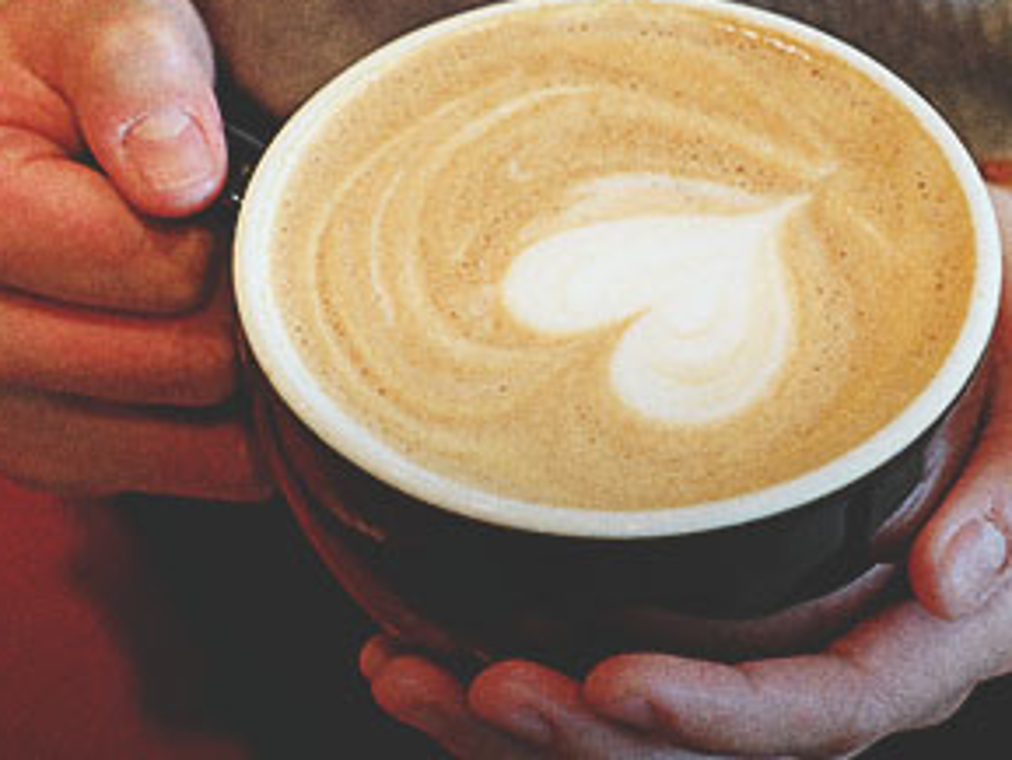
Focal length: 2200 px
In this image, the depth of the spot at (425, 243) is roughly 33.5 centimeters.
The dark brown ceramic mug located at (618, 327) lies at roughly 32.4 centimeters from the camera.
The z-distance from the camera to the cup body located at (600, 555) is 28.1 centimeters.
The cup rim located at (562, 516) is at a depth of 27.9 centimeters.
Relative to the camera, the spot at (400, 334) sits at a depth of 32.0 centimeters.
